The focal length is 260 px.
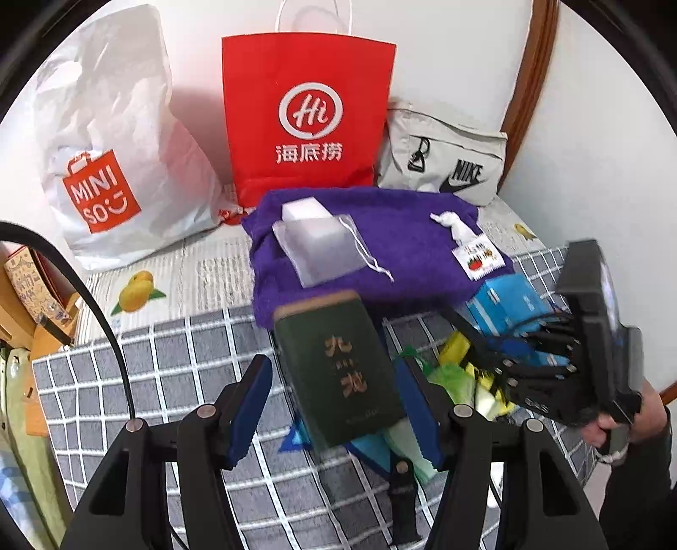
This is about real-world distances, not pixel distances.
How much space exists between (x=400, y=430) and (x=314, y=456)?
8.0 cm

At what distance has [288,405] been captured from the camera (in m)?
0.215

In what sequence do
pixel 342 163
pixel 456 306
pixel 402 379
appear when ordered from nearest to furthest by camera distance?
pixel 402 379 → pixel 456 306 → pixel 342 163

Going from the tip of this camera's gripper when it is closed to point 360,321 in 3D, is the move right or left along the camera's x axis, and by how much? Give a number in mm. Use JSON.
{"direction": "right", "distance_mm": 22}

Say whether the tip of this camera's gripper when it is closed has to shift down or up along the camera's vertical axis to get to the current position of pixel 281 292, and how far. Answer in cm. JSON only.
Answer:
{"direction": "up", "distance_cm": 3.6}

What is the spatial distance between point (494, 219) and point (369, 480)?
544 mm

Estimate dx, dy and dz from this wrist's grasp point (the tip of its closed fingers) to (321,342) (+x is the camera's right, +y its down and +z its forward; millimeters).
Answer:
(-9, 2, 66)

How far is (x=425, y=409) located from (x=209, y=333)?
22.3 centimetres

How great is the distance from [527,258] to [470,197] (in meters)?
0.172

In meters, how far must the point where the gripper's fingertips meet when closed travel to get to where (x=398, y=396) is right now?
0.079

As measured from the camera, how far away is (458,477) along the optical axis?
4.7 cm

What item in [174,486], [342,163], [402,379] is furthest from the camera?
[342,163]

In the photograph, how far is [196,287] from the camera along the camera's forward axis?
0.286 m

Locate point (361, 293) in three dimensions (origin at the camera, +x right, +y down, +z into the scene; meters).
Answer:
(0.027, -0.001, 0.254)

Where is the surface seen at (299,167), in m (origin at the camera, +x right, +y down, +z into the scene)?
(-0.051, -0.188, 0.351)

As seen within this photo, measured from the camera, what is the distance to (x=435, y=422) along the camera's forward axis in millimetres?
70

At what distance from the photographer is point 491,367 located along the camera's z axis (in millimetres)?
201

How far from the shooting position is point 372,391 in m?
0.179

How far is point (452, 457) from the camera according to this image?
0.059 metres

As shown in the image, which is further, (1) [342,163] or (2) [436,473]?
(1) [342,163]

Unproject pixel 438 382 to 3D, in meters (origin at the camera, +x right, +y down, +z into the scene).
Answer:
(0.093, 0.079, 0.210)

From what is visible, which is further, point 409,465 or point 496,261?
point 496,261

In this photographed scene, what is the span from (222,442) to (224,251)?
0.303 meters

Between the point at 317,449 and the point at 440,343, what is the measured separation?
187 millimetres

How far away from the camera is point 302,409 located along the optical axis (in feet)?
0.564

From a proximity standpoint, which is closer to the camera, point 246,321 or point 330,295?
point 330,295

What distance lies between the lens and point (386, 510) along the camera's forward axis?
166 mm
